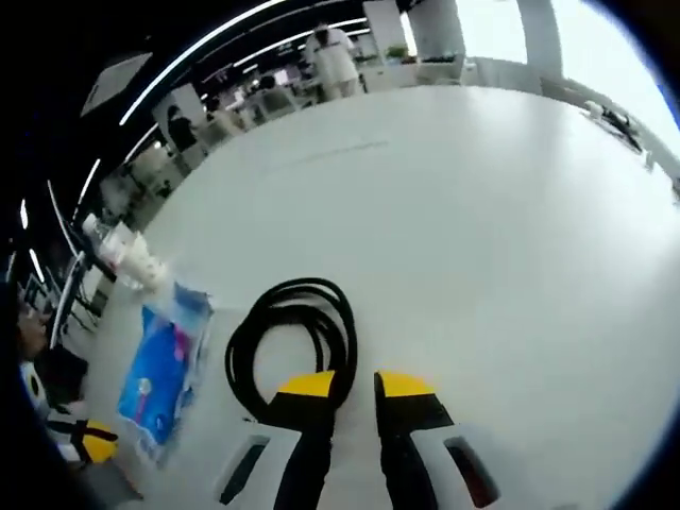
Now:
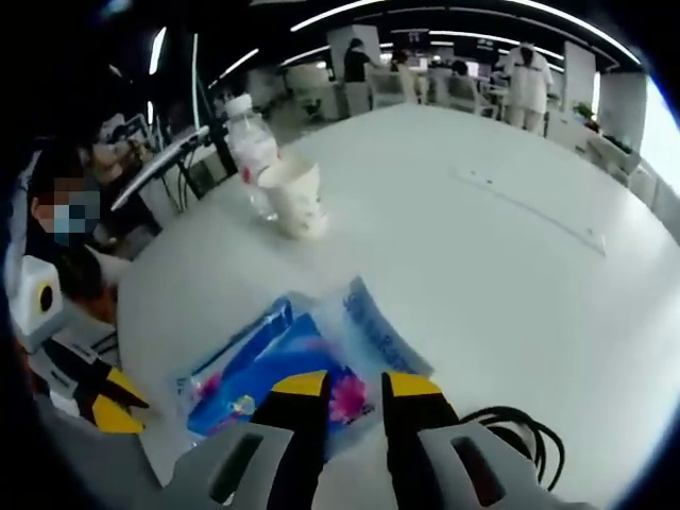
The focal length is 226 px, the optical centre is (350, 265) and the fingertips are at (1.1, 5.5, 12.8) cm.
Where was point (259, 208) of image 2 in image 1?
[133, 285]
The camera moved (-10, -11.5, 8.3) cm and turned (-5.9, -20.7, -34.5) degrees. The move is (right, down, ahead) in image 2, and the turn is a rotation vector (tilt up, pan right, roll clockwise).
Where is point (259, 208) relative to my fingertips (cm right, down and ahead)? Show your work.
In image 1: (133, 285)
Lens distortion: too large to triangulate
Estimated depth ≈ 29.8 cm
Right of the camera ≈ -13.0 cm
Down from the camera ≈ -8.2 cm
Offset = (right, down, depth) − fingertips = (-13.0, -8.2, 29.8) − (1.1, 5.5, 12.8) = (-14.1, -13.7, 17.0) cm
Would closing now pinch that exact spot? no
